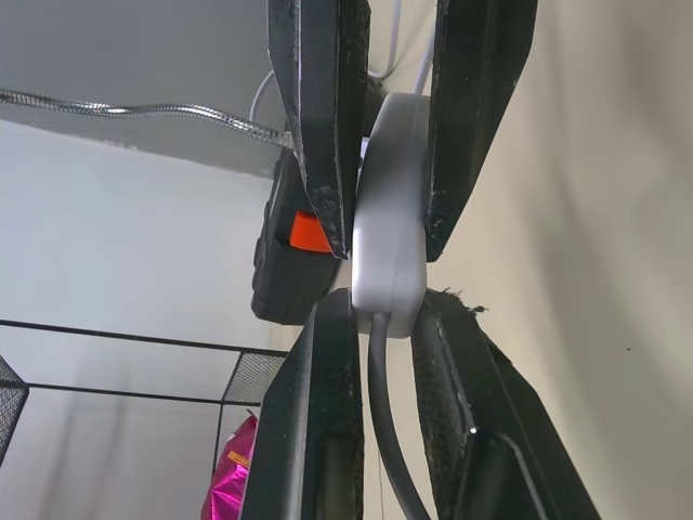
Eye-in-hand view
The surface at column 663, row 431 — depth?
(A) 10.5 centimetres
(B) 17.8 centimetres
A
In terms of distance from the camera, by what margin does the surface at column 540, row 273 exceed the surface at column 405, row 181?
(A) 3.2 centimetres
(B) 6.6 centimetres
B
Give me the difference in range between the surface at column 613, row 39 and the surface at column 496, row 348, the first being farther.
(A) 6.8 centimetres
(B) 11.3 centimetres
A
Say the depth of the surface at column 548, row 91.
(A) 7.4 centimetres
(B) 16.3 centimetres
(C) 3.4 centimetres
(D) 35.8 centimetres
B
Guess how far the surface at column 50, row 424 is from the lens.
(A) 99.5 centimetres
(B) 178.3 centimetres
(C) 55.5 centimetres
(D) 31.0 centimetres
C
